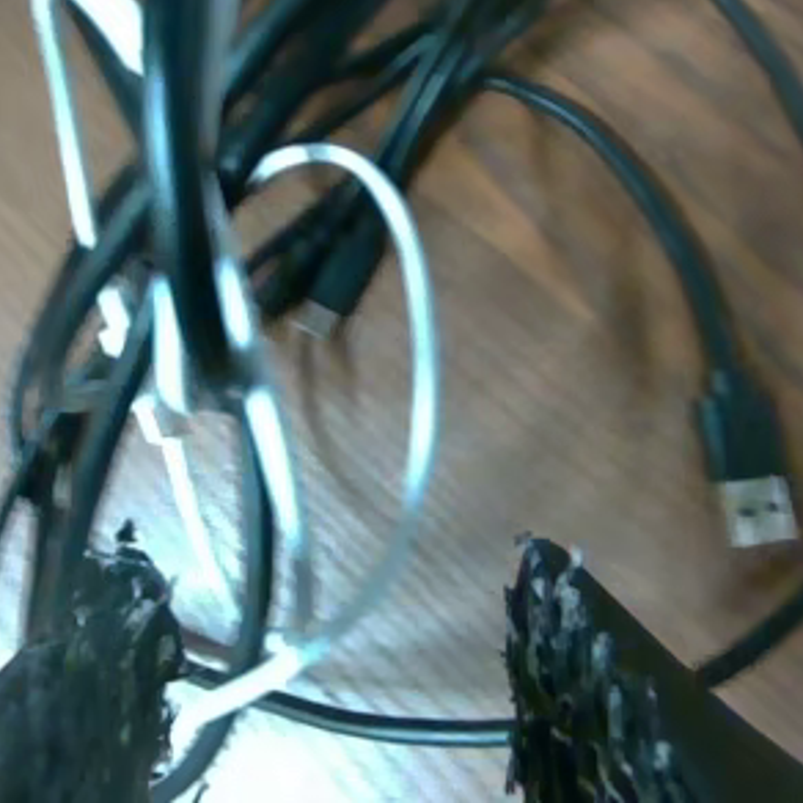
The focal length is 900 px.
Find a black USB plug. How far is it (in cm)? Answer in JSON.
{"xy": [735, 408], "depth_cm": 18.2}
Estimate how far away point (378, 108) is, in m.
0.226
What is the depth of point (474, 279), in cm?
20.8
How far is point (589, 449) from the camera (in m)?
0.191
